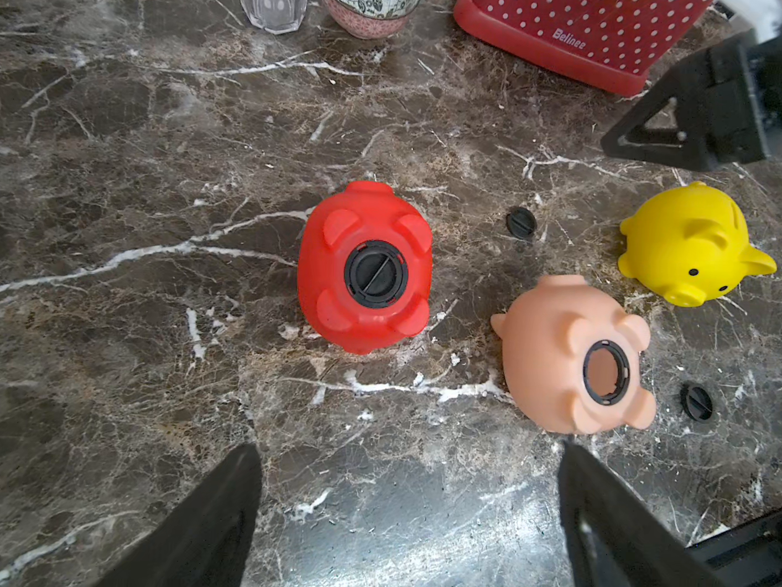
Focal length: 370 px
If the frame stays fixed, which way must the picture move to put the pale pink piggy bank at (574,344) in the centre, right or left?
Left
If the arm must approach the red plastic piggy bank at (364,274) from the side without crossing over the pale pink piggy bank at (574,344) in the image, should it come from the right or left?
Left
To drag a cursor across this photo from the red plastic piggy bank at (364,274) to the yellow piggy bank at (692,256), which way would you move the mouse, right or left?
Right
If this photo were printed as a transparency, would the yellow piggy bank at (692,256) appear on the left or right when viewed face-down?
Left
